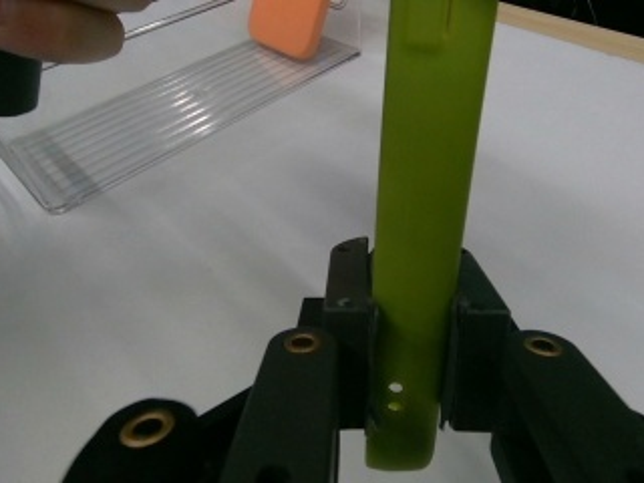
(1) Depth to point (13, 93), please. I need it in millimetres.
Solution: Roughly 140 mm from the viewpoint.
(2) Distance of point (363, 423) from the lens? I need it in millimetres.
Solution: The depth is 78 mm.
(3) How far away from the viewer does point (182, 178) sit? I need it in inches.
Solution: Somewhere near 10 in.
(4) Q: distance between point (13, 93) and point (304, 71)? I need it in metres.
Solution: About 0.23 m, straight-line.
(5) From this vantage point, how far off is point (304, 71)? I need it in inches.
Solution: It's 13 in away.
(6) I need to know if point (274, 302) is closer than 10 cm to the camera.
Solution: No.
